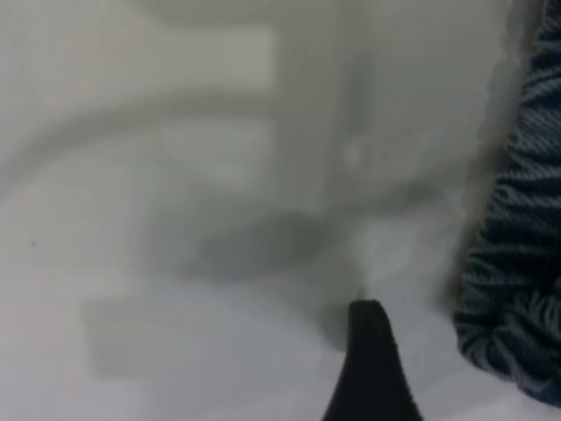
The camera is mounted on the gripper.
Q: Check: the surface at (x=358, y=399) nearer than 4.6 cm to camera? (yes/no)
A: No.
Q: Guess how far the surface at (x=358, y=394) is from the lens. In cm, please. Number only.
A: 8.8
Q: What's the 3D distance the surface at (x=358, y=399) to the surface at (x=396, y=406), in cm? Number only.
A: 0.6
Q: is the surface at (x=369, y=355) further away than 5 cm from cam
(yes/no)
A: Yes.
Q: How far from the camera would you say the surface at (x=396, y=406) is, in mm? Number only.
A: 84
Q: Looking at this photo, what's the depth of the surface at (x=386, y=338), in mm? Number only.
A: 108
